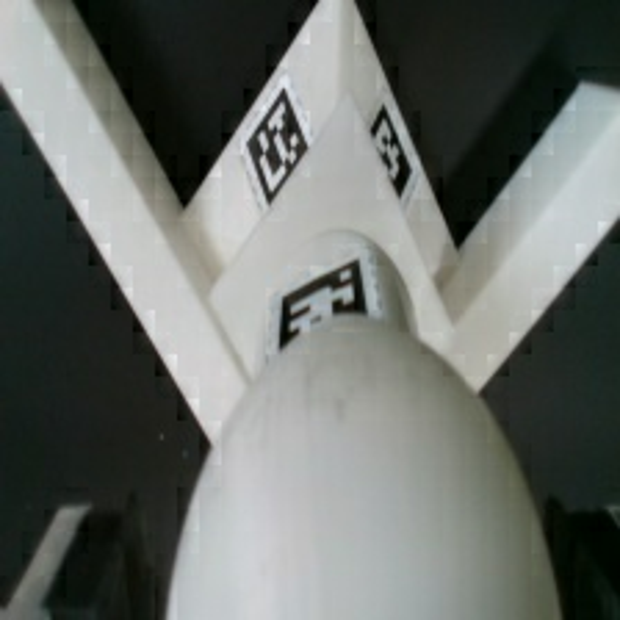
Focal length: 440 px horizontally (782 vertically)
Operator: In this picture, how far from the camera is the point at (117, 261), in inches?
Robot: Around 6.3 inches
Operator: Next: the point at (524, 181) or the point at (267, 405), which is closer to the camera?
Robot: The point at (267, 405)
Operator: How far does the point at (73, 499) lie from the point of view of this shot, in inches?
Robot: Around 8.4 inches
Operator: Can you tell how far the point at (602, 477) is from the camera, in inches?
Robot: Around 8.9 inches
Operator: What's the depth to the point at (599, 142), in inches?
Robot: Around 6.4 inches
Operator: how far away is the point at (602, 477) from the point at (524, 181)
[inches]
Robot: Around 4.2 inches
